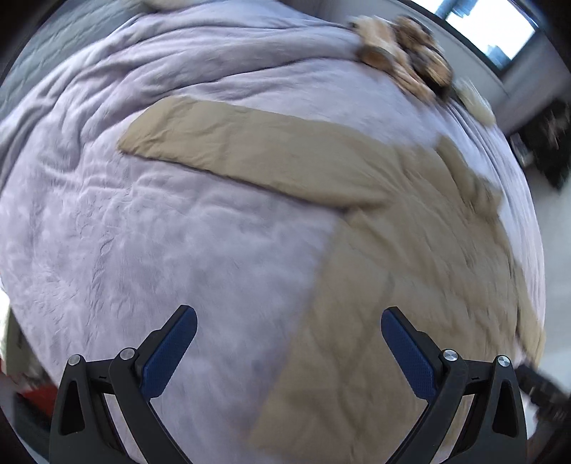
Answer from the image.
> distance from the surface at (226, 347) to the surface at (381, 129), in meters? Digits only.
0.495
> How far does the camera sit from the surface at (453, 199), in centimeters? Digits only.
31.9
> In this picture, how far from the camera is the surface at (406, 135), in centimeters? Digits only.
42.6
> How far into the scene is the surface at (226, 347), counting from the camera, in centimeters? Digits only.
20.7
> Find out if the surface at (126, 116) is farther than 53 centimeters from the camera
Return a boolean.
false
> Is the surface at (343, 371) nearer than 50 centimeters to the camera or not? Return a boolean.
true
